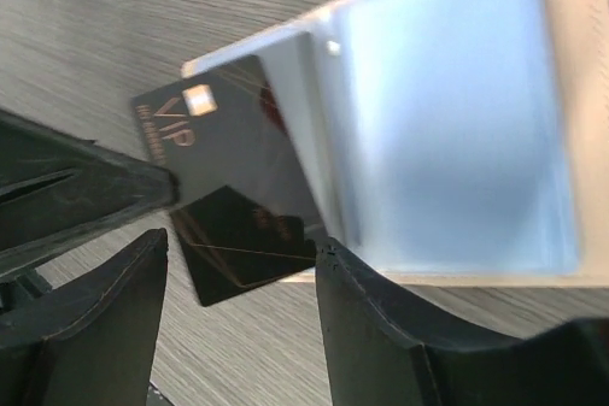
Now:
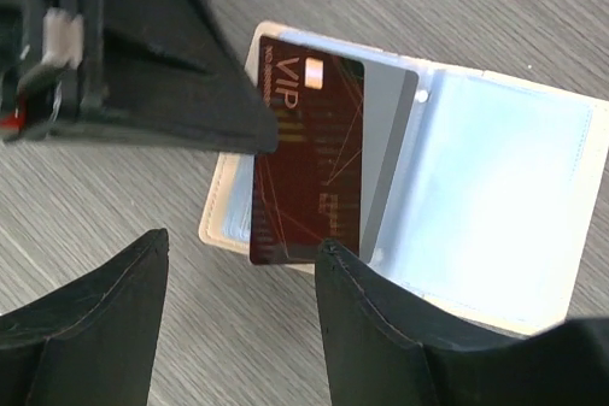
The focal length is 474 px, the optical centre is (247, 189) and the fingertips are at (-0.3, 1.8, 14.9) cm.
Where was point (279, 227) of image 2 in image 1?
[220, 263]
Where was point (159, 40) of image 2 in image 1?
[7, 181]
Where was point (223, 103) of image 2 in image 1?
[94, 189]
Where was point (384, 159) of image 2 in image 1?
[314, 138]
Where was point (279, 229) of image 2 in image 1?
[220, 265]
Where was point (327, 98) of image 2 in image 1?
[227, 111]
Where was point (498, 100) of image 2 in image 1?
[402, 4]
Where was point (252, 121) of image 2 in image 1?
[131, 187]
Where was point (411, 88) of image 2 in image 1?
[309, 50]
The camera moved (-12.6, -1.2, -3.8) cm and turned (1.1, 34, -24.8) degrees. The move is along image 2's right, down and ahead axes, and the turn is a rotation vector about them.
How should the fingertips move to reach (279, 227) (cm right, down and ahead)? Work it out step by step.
Match in image 1: (220, 263)
Lens distortion: small
With the camera's turn undone = (220, 263) rotated by (-1.1, -34, 24.8) degrees = (-148, 198)
Shift in x = -148 − 279 = -427 px
Pixels from centre = -148 − 247 = -395 px
Depth = (focal length × move right − pixels from centre × move ahead) ÷ shift = (474 × (-12.6) − (-395) × (-3.8)) ÷ (-427) = (-5972.4 − 1501) ÷ (-427) = -7473.4 ÷ (-427) = 17.5 cm
Right of the camera = (x − centre x) × depth ÷ focal length = (279 − 247) × 17.5 ÷ 474 = 1.2 cm
Down from the camera = (y − centre y) × depth ÷ focal length = (227 − 189) × 17.5 ÷ 474 = 1.4 cm
From the fingertips = (right, down, depth) − fingertips = (1.2, 1.4, 17.5) − (-0.3, 1.8, 14.9) = (1.5, -0.4, 2.6) cm
Would the fingertips close on that exact spot? no
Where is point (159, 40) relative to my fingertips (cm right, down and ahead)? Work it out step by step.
Match in image 1: (7, 181)
Lens distortion: small
With the camera's turn undone = (7, 181) rotated by (-1.1, -34, 24.8) degrees = (-525, -84)
Shift in x = -525 − 159 = -684 px
Pixels from centre = -525 − 247 = -772 px
Depth = (focal length × move right − pixels from centre × move ahead) ÷ shift = (474 × (-12.6) − (-772) × (-3.8)) ÷ (-684) = (-5972.4 − 2933.6) ÷ (-684) = -8906 ÷ (-684) = 13.0 cm
Right of the camera = (x − centre x) × depth ÷ focal length = (159 − 247) × 13.0 ÷ 474 = -2.4 cm
Down from the camera = (y − centre y) × depth ÷ focal length = (40 − 189) × 13.0 ÷ 474 = -4.1 cm
From the fingertips = (right, down, depth) − fingertips = (-2.4, -4.1, 13.0) − (-0.3, 1.8, 14.9) = (-2.1, -5.9, -1.9) cm
Would the fingertips close on that exact spot? no
